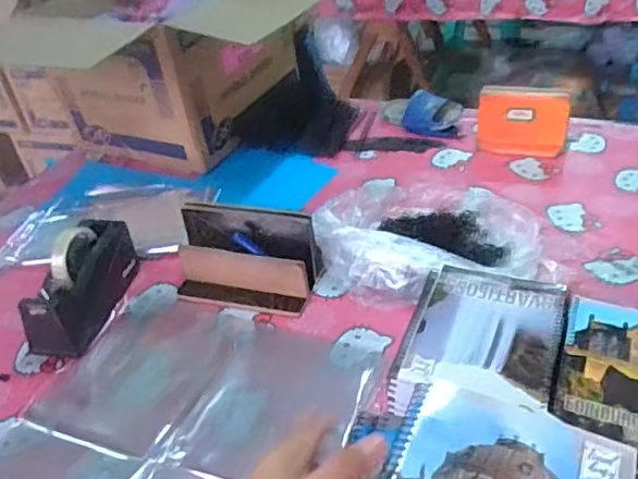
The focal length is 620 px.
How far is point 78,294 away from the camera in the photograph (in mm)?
876

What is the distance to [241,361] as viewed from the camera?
0.814 meters

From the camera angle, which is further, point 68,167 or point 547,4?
point 547,4

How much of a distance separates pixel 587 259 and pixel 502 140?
37.5cm

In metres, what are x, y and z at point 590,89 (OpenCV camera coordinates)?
(1.000, -0.551, 2.287)

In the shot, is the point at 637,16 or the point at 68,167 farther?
the point at 637,16

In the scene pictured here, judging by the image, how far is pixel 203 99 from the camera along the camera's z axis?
47.18 inches

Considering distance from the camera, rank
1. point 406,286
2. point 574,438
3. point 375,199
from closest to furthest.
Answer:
1. point 574,438
2. point 406,286
3. point 375,199

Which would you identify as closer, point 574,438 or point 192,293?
point 574,438

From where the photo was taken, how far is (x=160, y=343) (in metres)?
0.874

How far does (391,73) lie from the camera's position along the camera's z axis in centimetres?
277.6

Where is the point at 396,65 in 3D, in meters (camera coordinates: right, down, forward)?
(0.346, -0.771, 2.759)

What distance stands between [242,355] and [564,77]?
1911mm

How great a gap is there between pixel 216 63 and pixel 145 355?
0.617 m

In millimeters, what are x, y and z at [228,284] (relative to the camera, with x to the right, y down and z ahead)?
(-139, 69, 947)

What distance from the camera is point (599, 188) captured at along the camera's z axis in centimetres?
108.8

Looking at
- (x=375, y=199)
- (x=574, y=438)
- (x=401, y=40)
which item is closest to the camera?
(x=574, y=438)

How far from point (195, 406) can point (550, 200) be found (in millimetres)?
693

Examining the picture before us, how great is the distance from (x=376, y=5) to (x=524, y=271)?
70.72 inches

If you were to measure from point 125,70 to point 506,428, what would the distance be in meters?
1.016

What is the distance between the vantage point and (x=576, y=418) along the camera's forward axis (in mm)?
590

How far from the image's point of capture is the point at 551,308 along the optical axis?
0.705 metres

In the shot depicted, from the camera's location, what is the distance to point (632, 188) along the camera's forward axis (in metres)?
1.077
